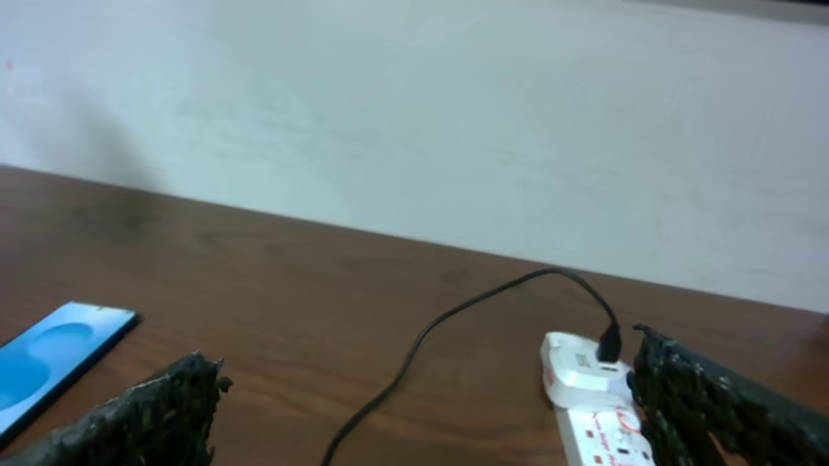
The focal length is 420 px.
How far is the phone from me, looking through this camera in centimetres? A rough figure will do. Answer in JSON.
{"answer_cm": 35}
Is the tool tip left of the phone? Answer in JSON.
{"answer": false}
